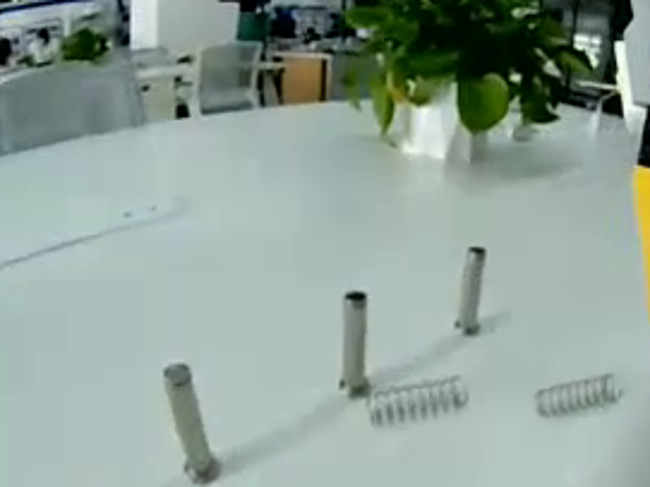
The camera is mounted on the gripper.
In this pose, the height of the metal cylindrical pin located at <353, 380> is 5.6 centimeters.
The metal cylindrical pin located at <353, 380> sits 26.6 centimeters from the camera.
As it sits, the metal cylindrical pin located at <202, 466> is 5.8 centimeters tall.
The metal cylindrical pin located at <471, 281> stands 4.7 centimeters high.
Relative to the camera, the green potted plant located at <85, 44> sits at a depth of 240.9 centimeters.
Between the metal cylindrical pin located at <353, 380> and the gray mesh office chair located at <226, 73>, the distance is 319.9 centimeters.
